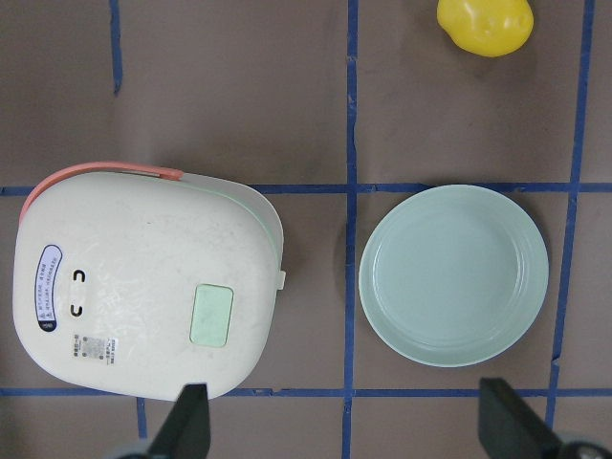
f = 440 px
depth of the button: 0.306 metres
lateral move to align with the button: 0.078 metres left
